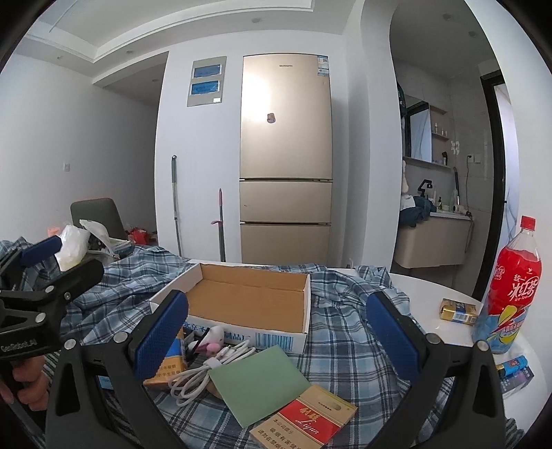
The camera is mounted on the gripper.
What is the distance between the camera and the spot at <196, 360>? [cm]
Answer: 21.0 cm
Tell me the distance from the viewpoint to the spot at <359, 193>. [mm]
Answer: 1389 mm
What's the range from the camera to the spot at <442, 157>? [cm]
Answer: 148.5 cm
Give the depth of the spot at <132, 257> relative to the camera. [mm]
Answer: 449 mm
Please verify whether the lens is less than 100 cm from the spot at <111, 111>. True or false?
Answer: false
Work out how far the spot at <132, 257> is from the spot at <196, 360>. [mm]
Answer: 367 mm
